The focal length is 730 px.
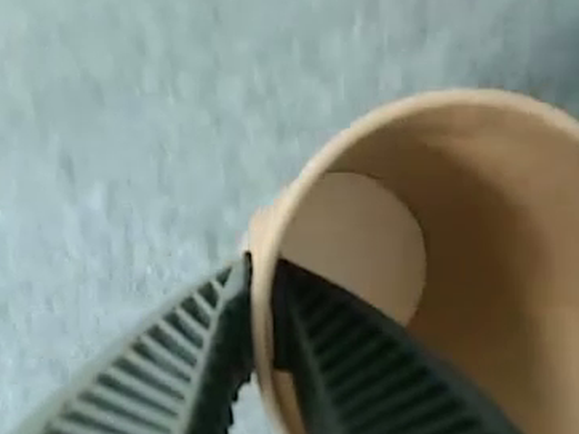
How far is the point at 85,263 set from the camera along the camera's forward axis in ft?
1.101

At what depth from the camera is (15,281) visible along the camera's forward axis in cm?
35.5

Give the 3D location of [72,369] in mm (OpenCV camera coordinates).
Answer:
(-96, 66, 333)

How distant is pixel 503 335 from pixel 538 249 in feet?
0.076

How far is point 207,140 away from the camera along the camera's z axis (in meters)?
0.310

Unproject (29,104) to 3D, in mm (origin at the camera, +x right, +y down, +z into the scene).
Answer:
(-129, -56, 361)

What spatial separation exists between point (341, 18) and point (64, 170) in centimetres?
15.2

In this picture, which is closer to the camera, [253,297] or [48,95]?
[253,297]

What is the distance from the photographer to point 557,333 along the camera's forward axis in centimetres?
15.8

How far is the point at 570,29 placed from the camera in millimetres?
242

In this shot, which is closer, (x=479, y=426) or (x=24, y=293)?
(x=479, y=426)

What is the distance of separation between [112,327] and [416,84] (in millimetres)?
168

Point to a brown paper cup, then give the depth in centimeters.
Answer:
(501, 268), 17.2 centimeters

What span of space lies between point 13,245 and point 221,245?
118 mm

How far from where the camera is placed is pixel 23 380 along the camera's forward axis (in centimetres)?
34.7

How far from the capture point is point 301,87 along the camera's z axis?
0.291m

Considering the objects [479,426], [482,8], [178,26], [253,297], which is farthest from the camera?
[178,26]

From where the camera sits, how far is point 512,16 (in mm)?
251
